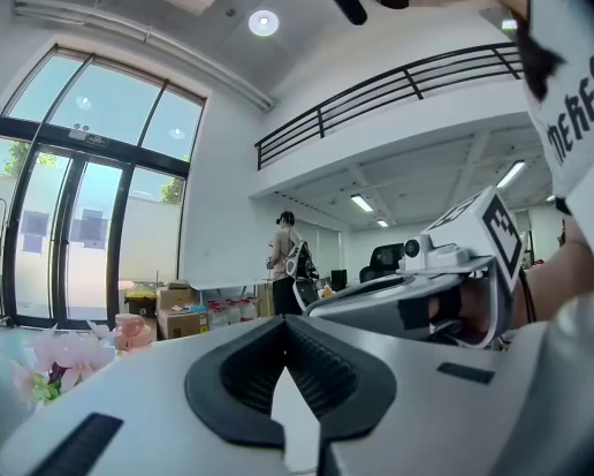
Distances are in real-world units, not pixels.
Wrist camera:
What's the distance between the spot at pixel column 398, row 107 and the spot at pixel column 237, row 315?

Approx. 3.3 metres.

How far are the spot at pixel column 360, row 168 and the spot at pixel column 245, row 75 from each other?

Approx. 3.4 metres.

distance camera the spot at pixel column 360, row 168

Approx. 2.6 metres.

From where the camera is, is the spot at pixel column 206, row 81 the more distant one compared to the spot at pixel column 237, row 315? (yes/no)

Yes.

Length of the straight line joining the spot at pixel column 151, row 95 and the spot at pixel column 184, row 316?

Approx. 3.7 metres.

